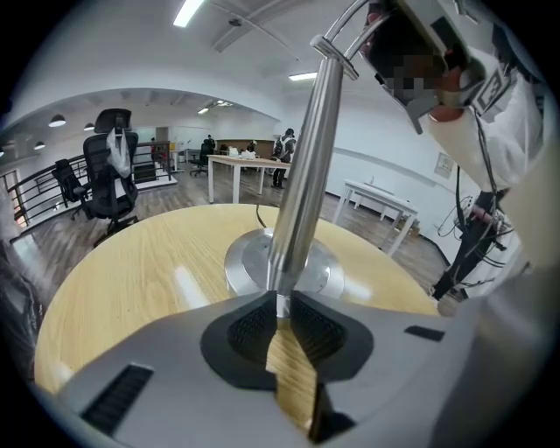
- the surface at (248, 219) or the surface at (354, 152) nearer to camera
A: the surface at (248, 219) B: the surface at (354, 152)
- A: the surface at (248, 219)
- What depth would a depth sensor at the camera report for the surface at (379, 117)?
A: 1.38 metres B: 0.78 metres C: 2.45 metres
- C: 2.45 metres
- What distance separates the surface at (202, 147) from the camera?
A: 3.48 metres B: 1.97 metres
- A: 3.48 metres
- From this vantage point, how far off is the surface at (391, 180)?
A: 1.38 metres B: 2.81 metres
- B: 2.81 metres
